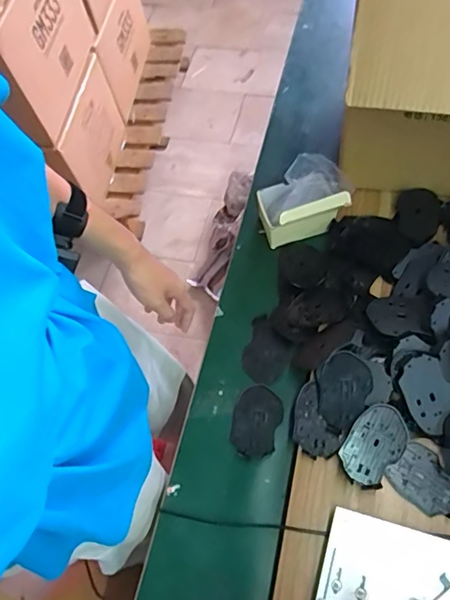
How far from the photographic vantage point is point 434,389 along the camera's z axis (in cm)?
66.4

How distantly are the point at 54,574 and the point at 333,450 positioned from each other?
38.0 cm

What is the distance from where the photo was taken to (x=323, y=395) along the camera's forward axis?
2.341 ft

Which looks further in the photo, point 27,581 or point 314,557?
point 27,581

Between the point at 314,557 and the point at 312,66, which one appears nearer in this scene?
the point at 314,557

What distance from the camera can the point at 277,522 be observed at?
2.118ft

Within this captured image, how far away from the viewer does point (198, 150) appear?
2056 mm

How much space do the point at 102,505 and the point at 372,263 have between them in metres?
0.55

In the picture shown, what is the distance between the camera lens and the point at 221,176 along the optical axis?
1988mm

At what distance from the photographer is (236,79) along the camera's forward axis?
7.195 feet

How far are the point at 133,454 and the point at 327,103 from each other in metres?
0.86

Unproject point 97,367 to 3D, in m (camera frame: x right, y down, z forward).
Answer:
(-0.130, 0.071, 0.513)

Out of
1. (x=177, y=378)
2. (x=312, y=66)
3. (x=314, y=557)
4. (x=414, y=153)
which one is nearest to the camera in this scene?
(x=314, y=557)

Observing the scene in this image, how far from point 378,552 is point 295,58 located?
1.03 metres

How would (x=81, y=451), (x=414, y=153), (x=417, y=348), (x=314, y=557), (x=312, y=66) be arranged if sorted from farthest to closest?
(x=312, y=66)
(x=414, y=153)
(x=417, y=348)
(x=314, y=557)
(x=81, y=451)

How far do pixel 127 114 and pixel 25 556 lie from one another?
1.75 m

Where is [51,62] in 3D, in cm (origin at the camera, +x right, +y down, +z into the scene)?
(-49.2, -67.6, 150.0)

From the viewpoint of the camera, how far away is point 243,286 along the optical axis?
2.862 ft

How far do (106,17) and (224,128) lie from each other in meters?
0.57

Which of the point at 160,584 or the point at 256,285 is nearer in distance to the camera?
the point at 160,584

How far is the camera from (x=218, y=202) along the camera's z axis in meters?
1.91

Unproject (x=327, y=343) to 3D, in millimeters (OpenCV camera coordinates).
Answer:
(164, 70, 756)

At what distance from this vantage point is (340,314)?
2.504 ft
